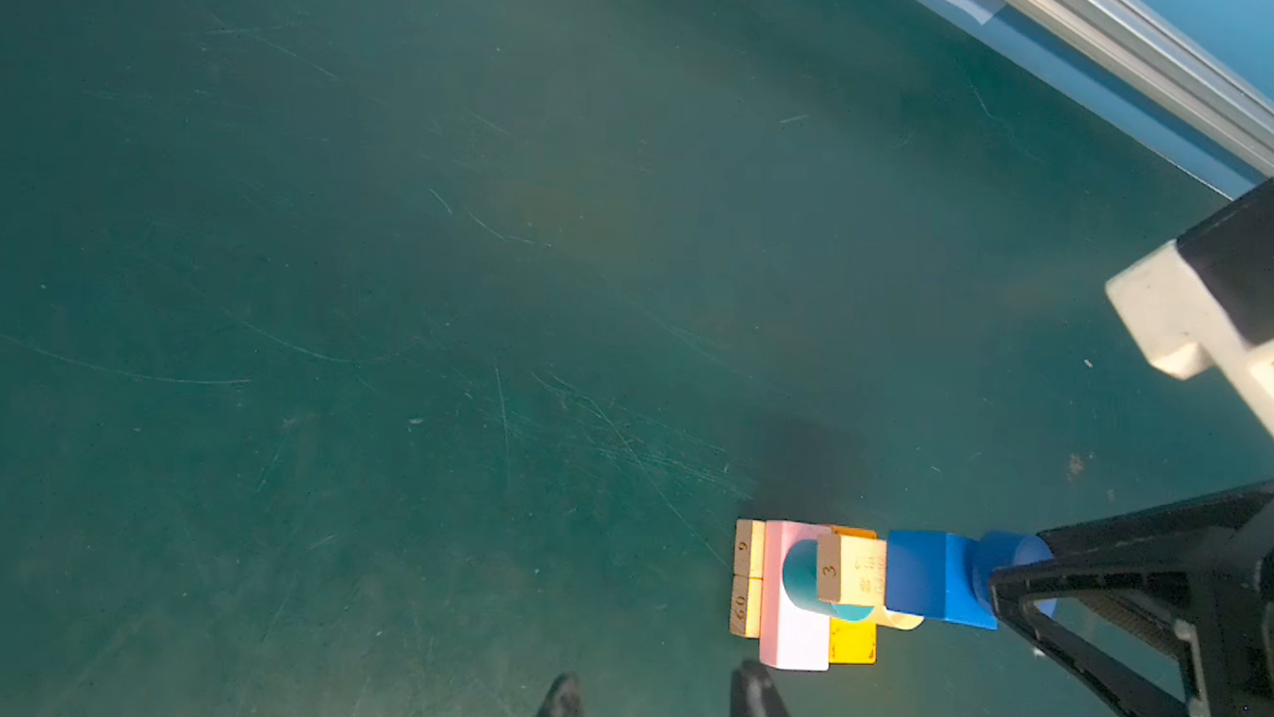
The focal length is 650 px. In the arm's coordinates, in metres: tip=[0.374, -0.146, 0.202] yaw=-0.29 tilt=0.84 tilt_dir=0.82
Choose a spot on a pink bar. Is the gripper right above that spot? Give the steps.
Pink bar: pixel (794, 633)
Spot straight below the gripper: (434, 569)
Error right in the picture ≈ 0.153 m
Error up in the picture ≈ -0.029 m
Picture right, in the arm's axes = (cos(yaw), sin(yaw)) = (cos(-0.29), sin(-0.29)) = (0.958, -0.286)
Picture up, in the arm's axes = (-sin(yaw), cos(yaw)) = (0.286, 0.958)
Move = error right × picture right + error up × picture up = 0.153 × (0.958, -0.286) + (-0.029) × (0.286, 0.958) = (0.138, -0.072) m
New position = tip + move = (0.374, -0.146) + (0.138, -0.072) = (0.512, -0.218) m
Length of the move = √(0.138² + (-0.072)²) = 0.156 m
Lined up (within 0.02 m)? 0.156 ≥ 0.02, so no
